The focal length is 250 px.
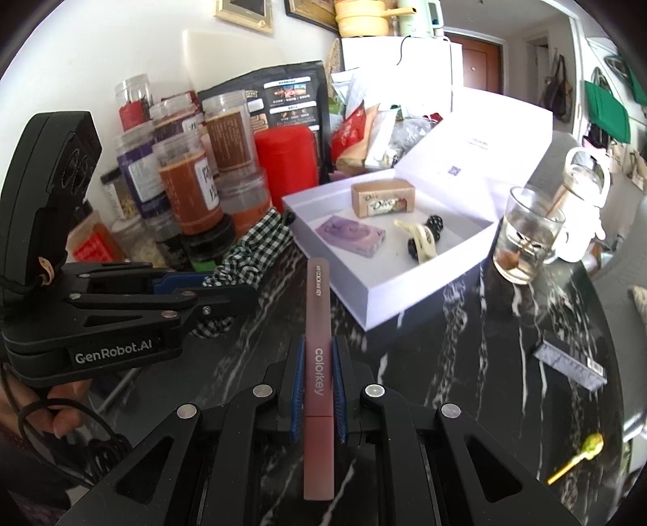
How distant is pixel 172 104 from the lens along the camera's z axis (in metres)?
0.213

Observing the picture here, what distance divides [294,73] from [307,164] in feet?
0.678

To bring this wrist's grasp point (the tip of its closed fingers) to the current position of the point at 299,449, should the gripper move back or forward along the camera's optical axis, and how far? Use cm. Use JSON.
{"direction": "forward", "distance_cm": 3.8}

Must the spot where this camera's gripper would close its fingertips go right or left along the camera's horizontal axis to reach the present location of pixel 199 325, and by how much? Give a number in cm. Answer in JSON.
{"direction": "left", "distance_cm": 7.1}

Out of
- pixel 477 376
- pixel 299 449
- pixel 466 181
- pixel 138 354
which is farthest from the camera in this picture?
pixel 466 181

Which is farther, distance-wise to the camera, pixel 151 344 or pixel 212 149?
pixel 212 149

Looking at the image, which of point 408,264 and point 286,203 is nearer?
point 408,264

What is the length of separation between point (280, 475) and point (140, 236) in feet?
1.124

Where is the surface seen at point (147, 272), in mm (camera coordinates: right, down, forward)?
(-113, -2, 137)

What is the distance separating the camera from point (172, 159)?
20.9 cm

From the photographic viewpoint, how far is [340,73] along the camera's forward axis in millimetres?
531

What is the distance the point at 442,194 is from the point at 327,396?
13.95 inches

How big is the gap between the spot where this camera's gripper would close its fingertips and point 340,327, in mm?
128

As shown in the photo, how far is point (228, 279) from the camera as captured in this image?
14.8 centimetres

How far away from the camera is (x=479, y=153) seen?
0.311m

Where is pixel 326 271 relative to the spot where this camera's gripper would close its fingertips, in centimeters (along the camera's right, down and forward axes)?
(0.4, -3.9, 1.8)

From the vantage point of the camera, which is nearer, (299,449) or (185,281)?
(185,281)

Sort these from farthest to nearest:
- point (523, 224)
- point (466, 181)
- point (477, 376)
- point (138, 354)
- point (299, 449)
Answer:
point (466, 181) → point (523, 224) → point (477, 376) → point (299, 449) → point (138, 354)

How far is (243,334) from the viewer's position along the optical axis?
25.8 centimetres

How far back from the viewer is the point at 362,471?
5.81 inches

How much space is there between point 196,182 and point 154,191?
6.9 cm

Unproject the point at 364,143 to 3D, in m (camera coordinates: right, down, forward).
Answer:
(0.087, -0.251, 0.420)

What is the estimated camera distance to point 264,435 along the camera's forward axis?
62mm

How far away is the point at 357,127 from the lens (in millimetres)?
421

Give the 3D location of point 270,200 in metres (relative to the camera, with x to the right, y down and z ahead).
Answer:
(-0.068, -0.108, 0.341)

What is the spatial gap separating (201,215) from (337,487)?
0.300 m

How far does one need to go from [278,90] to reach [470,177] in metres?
0.361
